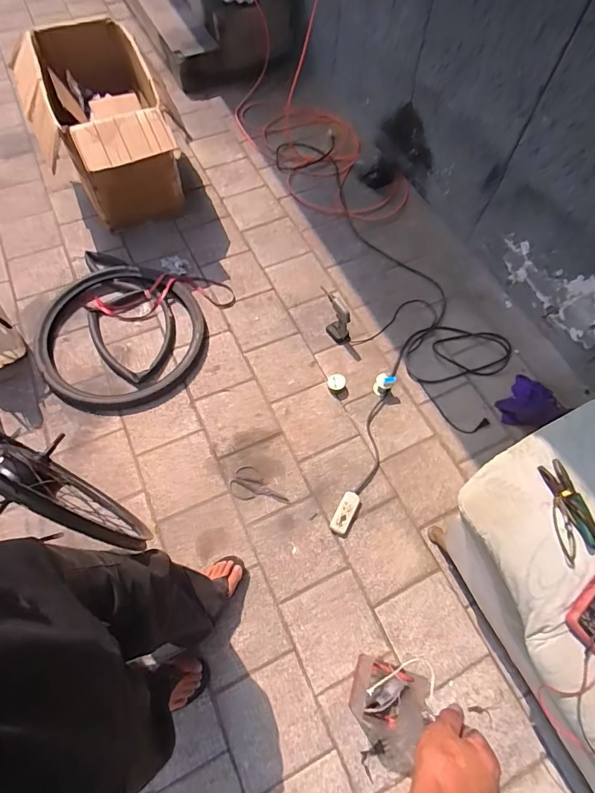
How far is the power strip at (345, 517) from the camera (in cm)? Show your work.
Edge pixels: (355, 492), (334, 534)
Actual size parallel to the image plane: about 15.4 cm
Size in the image = sqrt((355 - 334)^2 + (534 - 492)^2) = 47 px
Focal length: about 420 px
Depth = focal length * actual size / size in the image = 420 * 15.4 / 47 = 137.6 cm
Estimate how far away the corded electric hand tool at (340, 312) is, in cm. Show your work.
Edge pixels: (335, 292), (340, 345)
Actual size parallel to the image plane: about 21.1 cm
Size in the image = sqrt((340 - 335)^2 + (345 - 292)^2) = 53 px
Depth = focal length * actual size / size in the image = 420 * 21.1 / 53 = 167.2 cm
